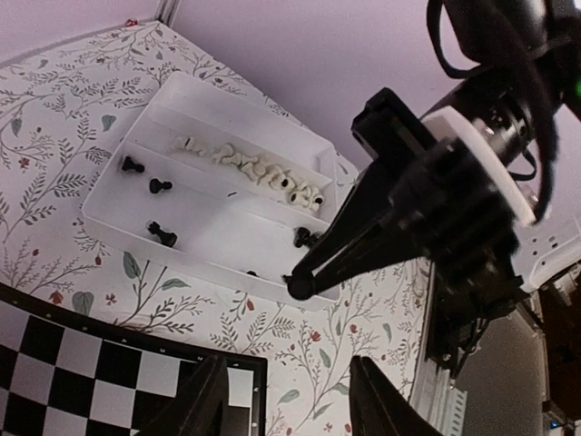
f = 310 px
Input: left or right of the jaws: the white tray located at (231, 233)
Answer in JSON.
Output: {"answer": "left"}
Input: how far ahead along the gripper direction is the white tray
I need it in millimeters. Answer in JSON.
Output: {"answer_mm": 225}
